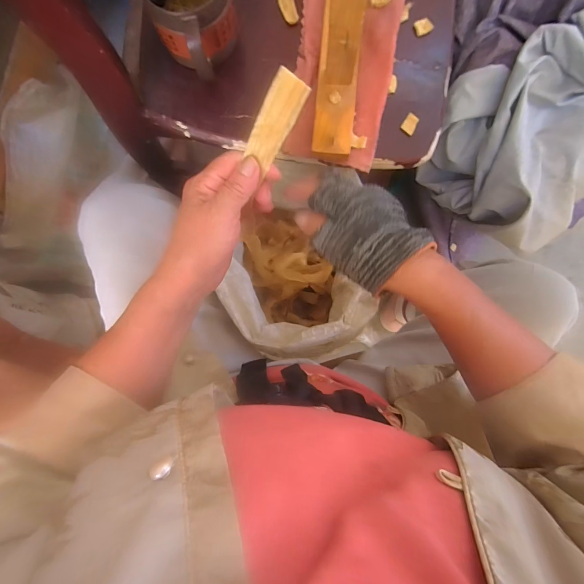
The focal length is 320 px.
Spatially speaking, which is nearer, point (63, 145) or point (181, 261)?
point (181, 261)

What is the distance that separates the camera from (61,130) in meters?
0.611

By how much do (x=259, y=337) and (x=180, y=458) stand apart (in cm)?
26.2

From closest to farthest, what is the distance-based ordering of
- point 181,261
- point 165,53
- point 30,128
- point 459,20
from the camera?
point 181,261 → point 165,53 → point 459,20 → point 30,128

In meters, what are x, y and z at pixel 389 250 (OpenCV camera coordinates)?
(0.073, -0.031, 0.239)

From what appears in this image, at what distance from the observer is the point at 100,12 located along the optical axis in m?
0.785

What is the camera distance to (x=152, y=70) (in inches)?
16.05

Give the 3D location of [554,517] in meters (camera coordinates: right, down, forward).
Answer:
(0.158, 0.135, 0.193)

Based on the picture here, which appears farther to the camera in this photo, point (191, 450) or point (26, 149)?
point (26, 149)

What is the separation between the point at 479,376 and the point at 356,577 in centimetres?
18.3

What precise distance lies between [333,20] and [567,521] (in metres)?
0.423

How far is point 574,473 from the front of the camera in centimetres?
21.5

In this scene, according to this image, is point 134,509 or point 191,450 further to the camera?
point 191,450

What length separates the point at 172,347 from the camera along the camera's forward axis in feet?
0.929

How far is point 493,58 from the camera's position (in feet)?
1.567

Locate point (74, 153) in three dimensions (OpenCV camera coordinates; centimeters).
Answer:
(-44.2, -28.1, 65.2)

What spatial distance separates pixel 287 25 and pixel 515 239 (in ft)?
1.570

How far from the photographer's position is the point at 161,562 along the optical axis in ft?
0.416

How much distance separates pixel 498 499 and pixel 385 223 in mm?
189

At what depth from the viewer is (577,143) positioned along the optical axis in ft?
1.650

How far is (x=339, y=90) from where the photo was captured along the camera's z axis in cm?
37.6

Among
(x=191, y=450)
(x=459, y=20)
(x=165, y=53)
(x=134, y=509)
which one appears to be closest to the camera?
(x=134, y=509)

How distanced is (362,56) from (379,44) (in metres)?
0.027
